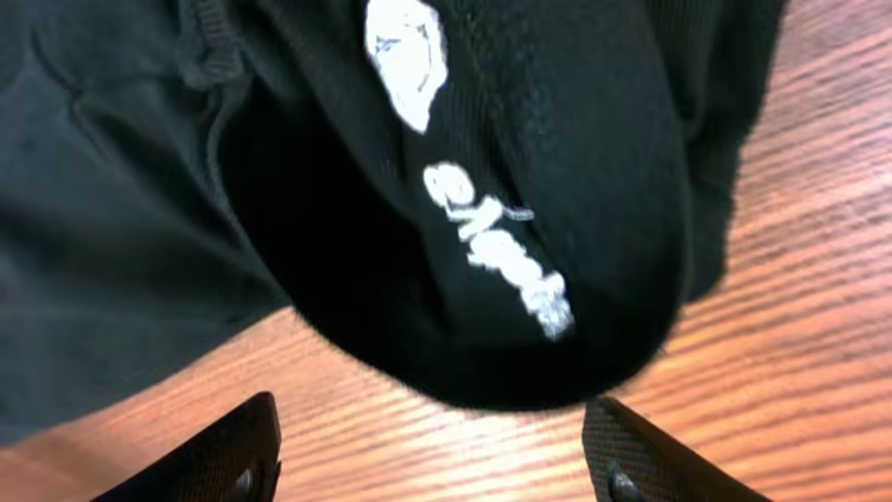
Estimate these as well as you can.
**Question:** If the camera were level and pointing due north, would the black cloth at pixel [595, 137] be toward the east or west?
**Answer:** east

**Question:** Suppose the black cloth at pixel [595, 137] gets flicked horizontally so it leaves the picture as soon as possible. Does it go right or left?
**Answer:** right

